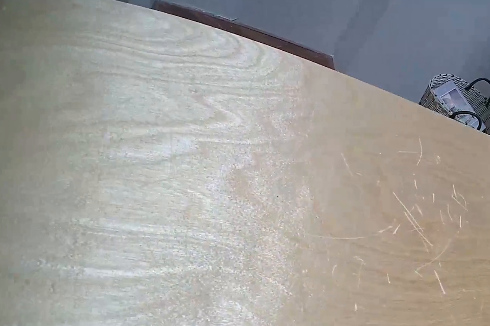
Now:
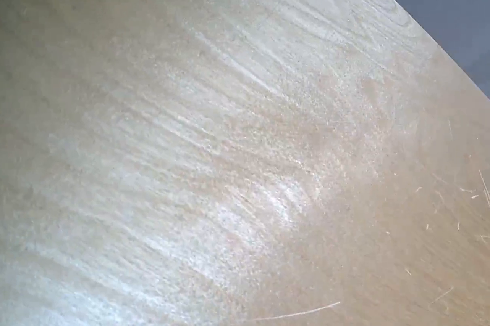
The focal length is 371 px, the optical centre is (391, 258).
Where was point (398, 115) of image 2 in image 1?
[284, 194]
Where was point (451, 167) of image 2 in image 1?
[361, 214]
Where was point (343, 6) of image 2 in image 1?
[177, 92]
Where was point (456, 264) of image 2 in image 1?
[398, 325]
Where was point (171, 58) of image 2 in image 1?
[31, 314]
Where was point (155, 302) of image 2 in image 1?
out of view
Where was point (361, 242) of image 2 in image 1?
out of view
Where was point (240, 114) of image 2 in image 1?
out of view
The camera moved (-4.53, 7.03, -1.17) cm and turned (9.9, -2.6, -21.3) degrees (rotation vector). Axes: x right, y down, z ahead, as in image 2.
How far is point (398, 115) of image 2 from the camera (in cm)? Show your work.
In image 1: (284, 194)
Lens distortion: small
Corrected for the turn = (284, 194) rotated by (-9.9, 2.6, 21.3) degrees = (322, 227)
Parallax in y = 227 - 115 = 112 px
Pixels from centre = 227 - 258 = -31 px
Depth = (focal length · move down - pixels from centre · move ahead) / parallax = (371 · 7.03 - (-31) · (-1.17)) / 112 = (2608.13 - 36.27) / 112 = 2571.86 / 112 = 23.0 cm
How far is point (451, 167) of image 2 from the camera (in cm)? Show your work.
In image 1: (361, 214)
Lens distortion: small
Corrected for the turn = (361, 214) rotated by (-9.9, 2.6, 21.3) degrees = (384, 272)
Parallax in y = 272 - 167 = 105 px
Pixels from centre = 272 - 258 = 14 px
Depth = (focal length · move down - pixels from centre · move ahead) / parallax = (371 · 7.03 - 14 · (-1.17)) / 105 = (2608.13 - (-16.38)) / 105 = 2624.51 / 105 = 25.0 cm
